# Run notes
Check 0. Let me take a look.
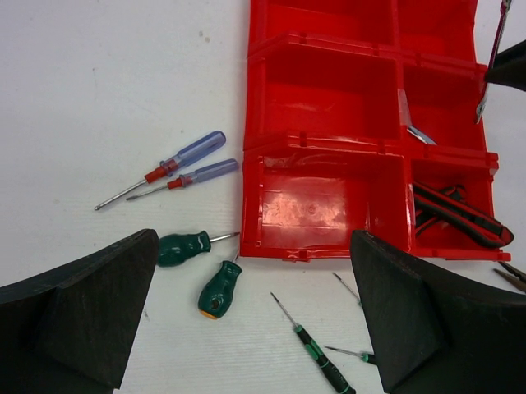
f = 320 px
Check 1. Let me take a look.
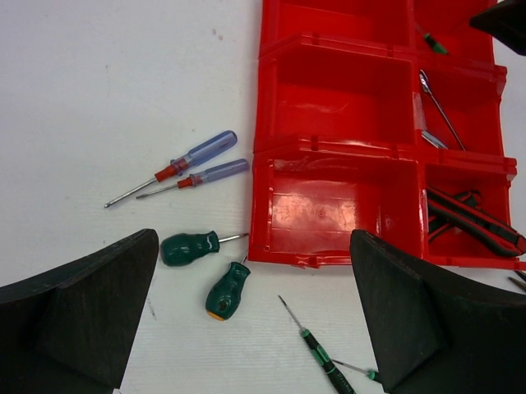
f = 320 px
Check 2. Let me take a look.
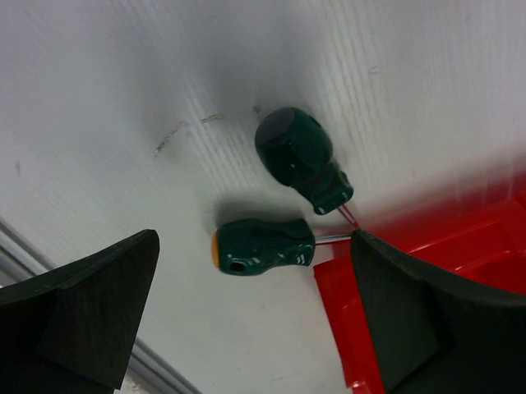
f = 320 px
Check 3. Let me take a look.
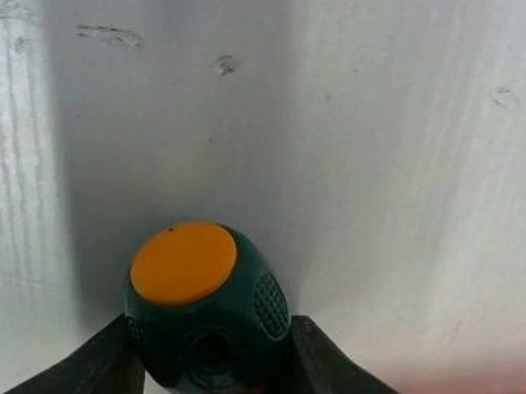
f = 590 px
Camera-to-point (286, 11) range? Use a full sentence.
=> The camera's distance to point (286, 11) comes out to 4.6 inches.
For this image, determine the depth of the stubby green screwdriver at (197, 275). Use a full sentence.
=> The camera's distance to the stubby green screwdriver at (197, 275) comes out to 4.8 inches.
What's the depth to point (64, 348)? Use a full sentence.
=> From the viewpoint of this photo, point (64, 348) is 5.7 inches away.
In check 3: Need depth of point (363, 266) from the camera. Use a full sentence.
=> Point (363, 266) is at a depth of 5.9 inches.
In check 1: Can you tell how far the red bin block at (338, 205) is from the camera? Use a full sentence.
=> The red bin block at (338, 205) sits 15.5 inches from the camera.
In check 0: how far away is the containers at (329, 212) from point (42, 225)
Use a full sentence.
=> The Euclidean distance from point (42, 225) to the containers at (329, 212) measures 12.5 inches.
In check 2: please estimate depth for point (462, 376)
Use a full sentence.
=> Measured from the camera, point (462, 376) is 2.7 inches away.
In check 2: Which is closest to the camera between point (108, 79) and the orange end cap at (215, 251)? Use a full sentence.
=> Between point (108, 79) and the orange end cap at (215, 251), the one that comes first in depth is point (108, 79).
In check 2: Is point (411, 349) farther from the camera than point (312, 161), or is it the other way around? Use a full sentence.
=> Seen from the camera, of point (411, 349) and point (312, 161) the further one is point (312, 161).
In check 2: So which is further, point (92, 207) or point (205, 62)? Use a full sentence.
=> As for point (92, 207) and point (205, 62), the farther away is point (92, 207).
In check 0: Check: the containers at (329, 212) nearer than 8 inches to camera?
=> No.
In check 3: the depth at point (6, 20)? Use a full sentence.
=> Looking through the camera, point (6, 20) is about 4.2 inches away.
